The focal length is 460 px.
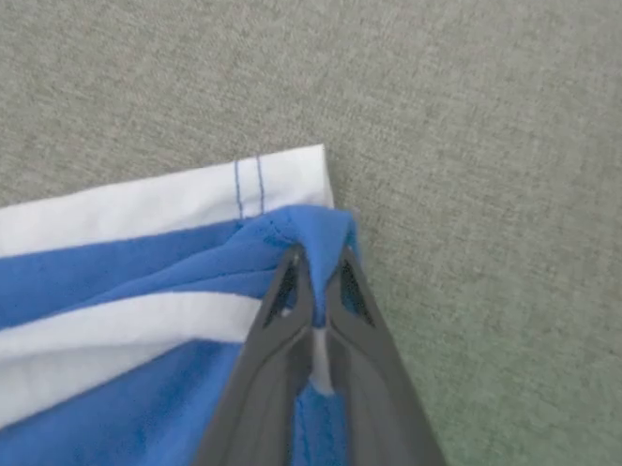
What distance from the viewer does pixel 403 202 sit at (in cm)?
11.6

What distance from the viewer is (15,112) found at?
0.396 feet

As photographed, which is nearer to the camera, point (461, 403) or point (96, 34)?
point (461, 403)

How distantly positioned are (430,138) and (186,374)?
0.275 ft

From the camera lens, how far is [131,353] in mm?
104

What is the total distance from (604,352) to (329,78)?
3.82 inches

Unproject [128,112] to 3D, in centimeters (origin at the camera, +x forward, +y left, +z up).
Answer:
(12.1, 4.7, 3.2)

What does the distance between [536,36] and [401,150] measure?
0.055 meters

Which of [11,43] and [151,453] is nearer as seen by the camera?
[151,453]

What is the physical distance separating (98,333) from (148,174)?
40 millimetres

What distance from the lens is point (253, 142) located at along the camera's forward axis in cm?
11.9

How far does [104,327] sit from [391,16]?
0.365 ft

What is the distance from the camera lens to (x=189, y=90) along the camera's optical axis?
12.3 cm

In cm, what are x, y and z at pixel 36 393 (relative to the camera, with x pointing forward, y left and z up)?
(10.4, 6.1, -3.6)

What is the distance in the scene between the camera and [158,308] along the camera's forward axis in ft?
0.341

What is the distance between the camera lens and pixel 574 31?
0.131 meters

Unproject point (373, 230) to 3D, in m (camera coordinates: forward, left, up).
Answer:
(0.113, -0.015, 0.001)

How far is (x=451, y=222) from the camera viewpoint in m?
0.114

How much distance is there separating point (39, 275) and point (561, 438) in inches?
4.95

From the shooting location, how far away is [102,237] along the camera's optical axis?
11.3 centimetres
